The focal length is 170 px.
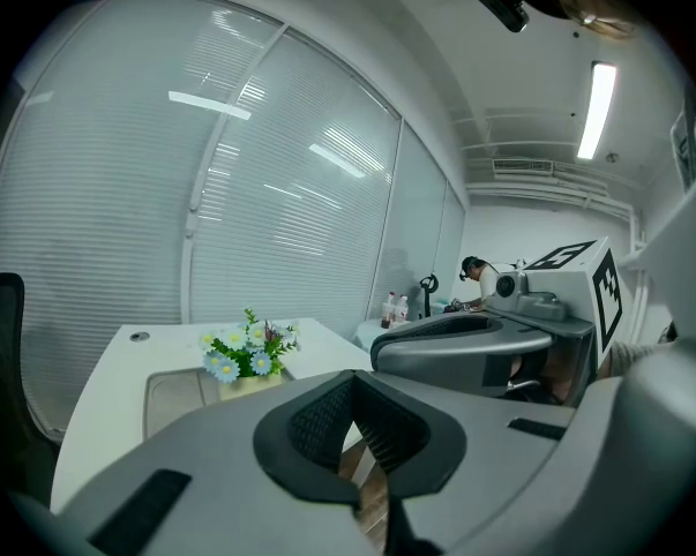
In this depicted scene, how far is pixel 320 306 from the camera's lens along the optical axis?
101.6 centimetres

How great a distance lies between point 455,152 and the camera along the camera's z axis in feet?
6.489

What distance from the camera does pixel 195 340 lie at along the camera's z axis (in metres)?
0.426

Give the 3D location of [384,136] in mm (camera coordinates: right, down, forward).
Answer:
(267, -1051, 1077)

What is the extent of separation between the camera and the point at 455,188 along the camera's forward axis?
6.900ft

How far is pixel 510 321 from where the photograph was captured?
0.093m

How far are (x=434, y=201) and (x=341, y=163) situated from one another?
1.310m

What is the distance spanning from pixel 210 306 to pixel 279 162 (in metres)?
0.717

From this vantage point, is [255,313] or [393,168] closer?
[255,313]

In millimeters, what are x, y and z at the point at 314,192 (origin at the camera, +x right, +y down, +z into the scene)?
(-175, -448, 851)

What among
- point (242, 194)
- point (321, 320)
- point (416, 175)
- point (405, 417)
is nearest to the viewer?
point (405, 417)

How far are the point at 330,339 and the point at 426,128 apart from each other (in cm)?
215.1

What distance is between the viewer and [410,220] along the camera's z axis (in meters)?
1.457

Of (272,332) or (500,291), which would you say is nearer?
(500,291)

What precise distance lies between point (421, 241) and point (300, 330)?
4.815 ft

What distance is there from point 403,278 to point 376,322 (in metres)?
0.571

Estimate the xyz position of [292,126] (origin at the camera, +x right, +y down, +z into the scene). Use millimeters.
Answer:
(-275, -750, 686)

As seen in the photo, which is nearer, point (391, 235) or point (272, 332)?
point (272, 332)

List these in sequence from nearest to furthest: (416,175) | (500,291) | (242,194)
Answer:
(500,291)
(242,194)
(416,175)

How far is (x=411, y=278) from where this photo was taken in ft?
5.432

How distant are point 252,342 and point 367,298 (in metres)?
1.075

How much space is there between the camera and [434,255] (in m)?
1.938

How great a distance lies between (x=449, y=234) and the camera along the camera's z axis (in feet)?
7.209
